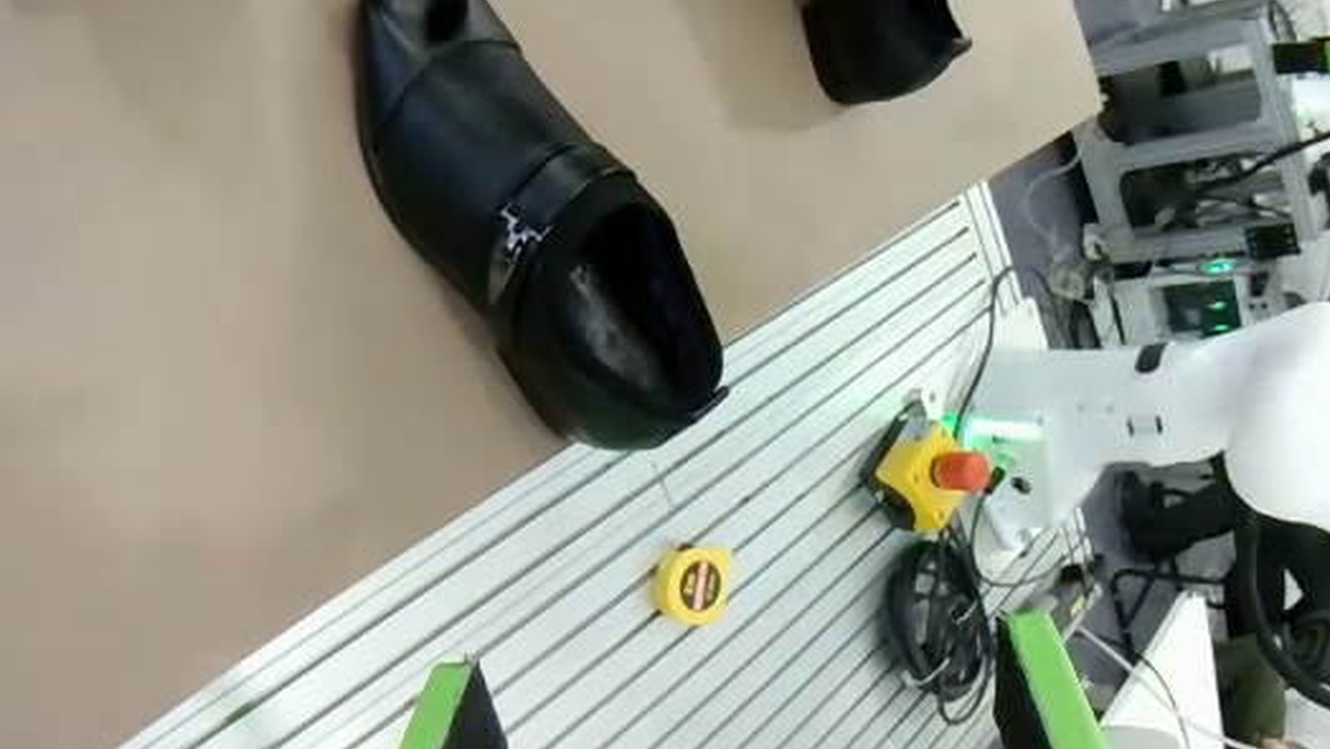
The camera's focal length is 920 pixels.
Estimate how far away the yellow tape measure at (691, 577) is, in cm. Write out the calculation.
True span ≈ 6.0 cm
Endpoints: (691, 547), (691, 625)
Span in pixels = 625 - 547 = 78 px
Distance = focal length × true span / span in pixels = 920 × 6.0 / 78 = 70.8 cm
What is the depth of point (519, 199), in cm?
38.3
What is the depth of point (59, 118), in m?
0.307
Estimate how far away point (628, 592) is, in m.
0.675
